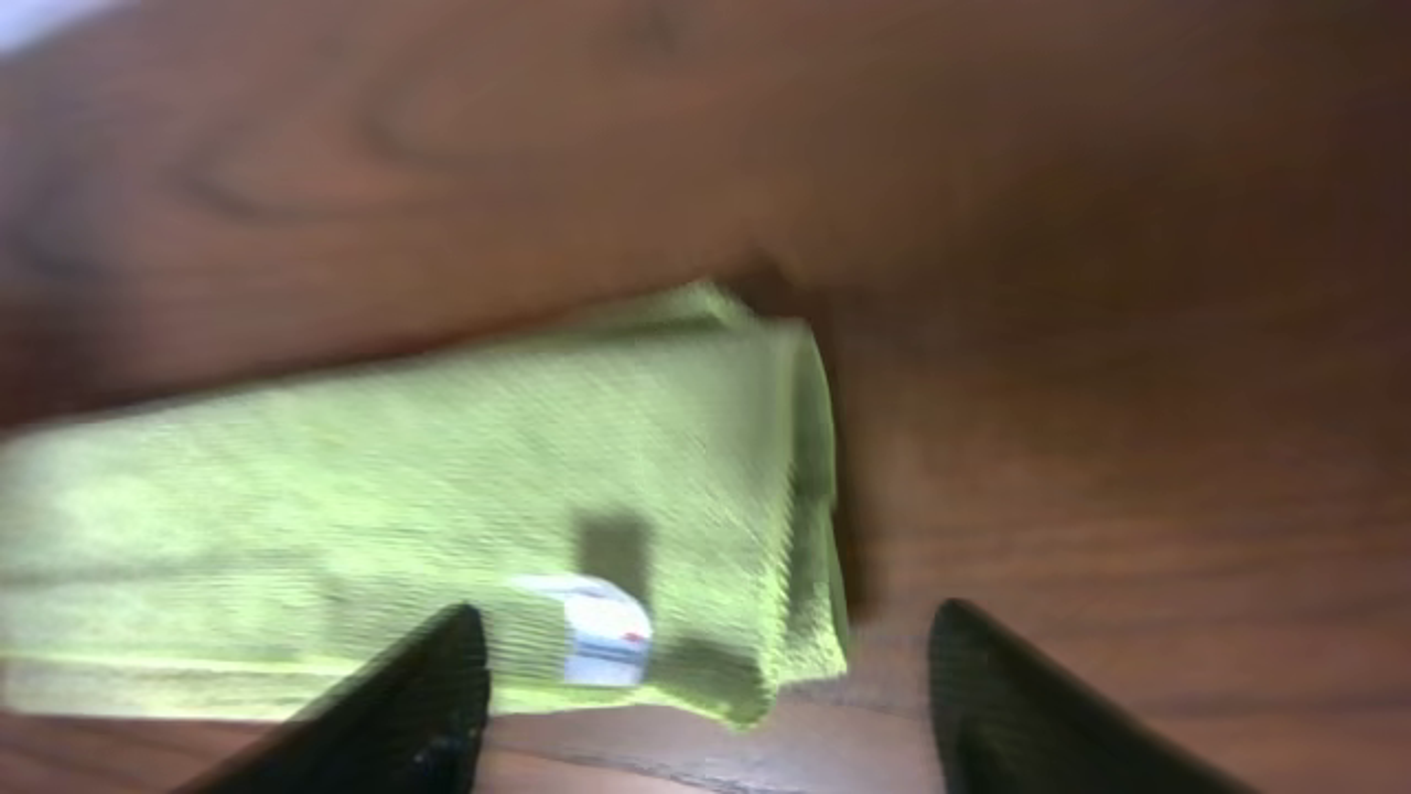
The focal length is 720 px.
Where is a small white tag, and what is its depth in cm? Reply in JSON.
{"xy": [605, 616], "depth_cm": 18.8}
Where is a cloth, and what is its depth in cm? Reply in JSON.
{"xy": [248, 528], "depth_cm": 22.8}
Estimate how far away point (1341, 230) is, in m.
0.159
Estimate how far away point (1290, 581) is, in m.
0.153
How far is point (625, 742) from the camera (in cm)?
19.9
